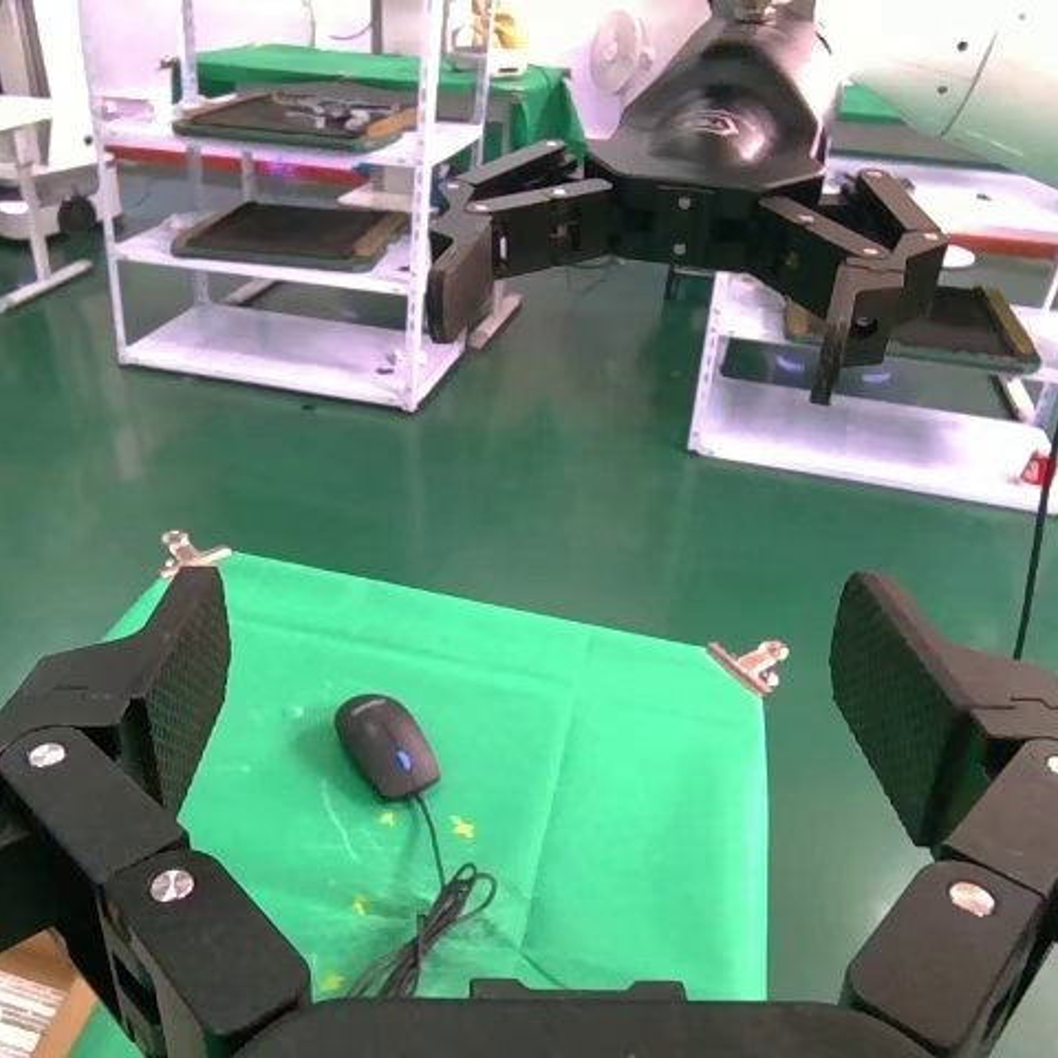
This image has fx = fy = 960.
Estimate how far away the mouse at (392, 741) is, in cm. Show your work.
Real span ≈ 5.3 cm
Edges: (354, 762), (418, 727)
Apparent span = √((418 - 354)² + (762 - 727)²) = 73 px
Distance from the camera = focal length × real span / apparent span = 960 × 5.3 / 73 = 69.7 cm
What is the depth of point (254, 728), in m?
0.761
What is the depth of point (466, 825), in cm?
69.4
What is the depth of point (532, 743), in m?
0.761
